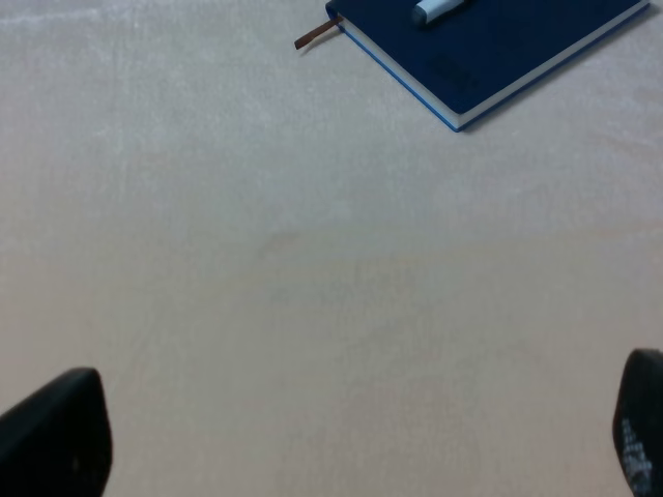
distance from camera to the surface at (x=179, y=292): 37 cm
distance from camera to the surface at (x=404, y=447): 33 cm
the surface at (x=224, y=312) observed depth: 37 cm
lens-to-surface at (x=572, y=231) distance: 39 cm
